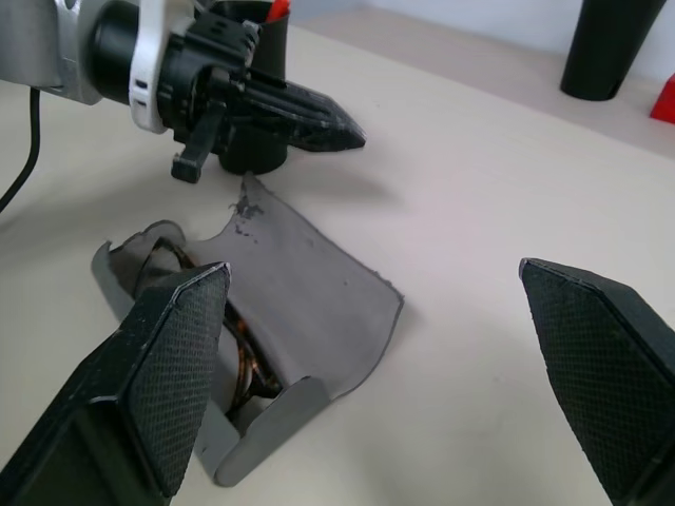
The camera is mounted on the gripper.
Measured from the camera, the spot at column 146, row 260 is 23.8 cm away.
Depth comparison of the spot at column 589, row 289 and the spot at column 326, row 138: the farther is the spot at column 326, row 138.
The picture puts the spot at column 571, row 302 at a depth of 8.0 cm.
